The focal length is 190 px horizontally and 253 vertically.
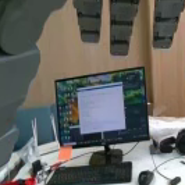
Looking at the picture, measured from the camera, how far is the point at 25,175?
1144mm

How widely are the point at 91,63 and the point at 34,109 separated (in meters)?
0.90

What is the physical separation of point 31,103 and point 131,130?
6.869ft

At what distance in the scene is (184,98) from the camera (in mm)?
2485

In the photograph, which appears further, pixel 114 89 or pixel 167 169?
pixel 114 89

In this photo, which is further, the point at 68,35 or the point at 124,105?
the point at 68,35

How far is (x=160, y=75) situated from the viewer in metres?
2.46

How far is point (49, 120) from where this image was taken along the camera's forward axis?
256.7cm

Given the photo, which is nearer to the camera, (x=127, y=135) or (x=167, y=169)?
(x=167, y=169)

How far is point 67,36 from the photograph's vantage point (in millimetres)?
2791

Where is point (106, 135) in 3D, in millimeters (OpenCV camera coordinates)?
(83, 192, 1116)

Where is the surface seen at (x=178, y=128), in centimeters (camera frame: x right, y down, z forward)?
(53.3, 16.7, 111.3)

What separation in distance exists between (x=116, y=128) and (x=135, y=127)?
114 mm

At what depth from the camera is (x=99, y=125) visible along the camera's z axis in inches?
44.42

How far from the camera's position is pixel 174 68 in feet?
8.07

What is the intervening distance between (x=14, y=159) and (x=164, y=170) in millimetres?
1084

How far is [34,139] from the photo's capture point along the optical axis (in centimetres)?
128.1
